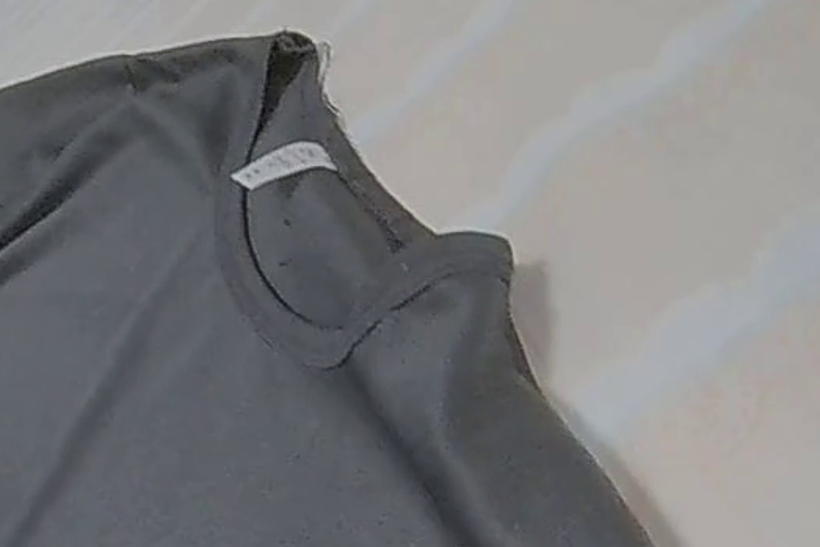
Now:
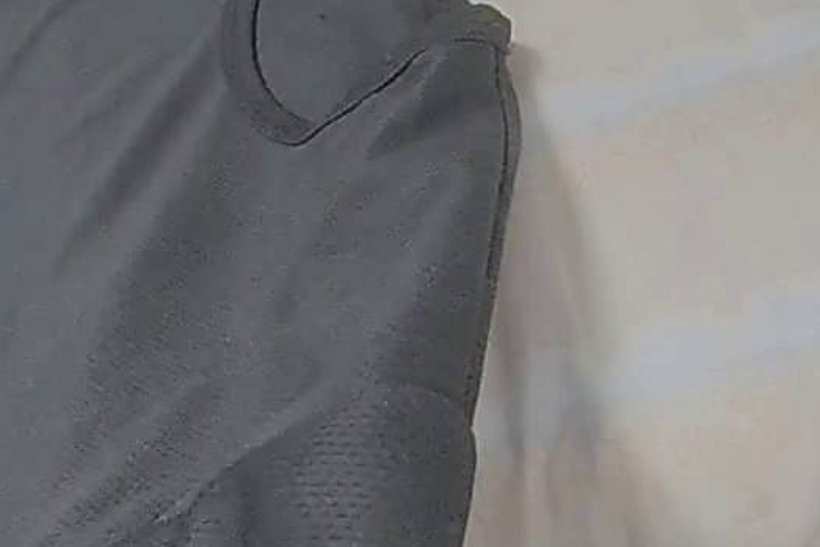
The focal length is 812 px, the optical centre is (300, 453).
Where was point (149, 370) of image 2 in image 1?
out of view
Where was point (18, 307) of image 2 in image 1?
out of view
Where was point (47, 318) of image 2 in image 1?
out of view
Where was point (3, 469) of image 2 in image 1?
out of view
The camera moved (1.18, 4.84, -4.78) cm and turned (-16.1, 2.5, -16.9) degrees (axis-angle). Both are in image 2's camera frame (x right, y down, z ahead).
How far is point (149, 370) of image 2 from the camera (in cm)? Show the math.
Match in image 1: out of view, so can't triangulate
Depth by eye ≈ 22.5 cm
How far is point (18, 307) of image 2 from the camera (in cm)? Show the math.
Match in image 1: out of view, so can't triangulate
Depth by eye ≈ 26.4 cm
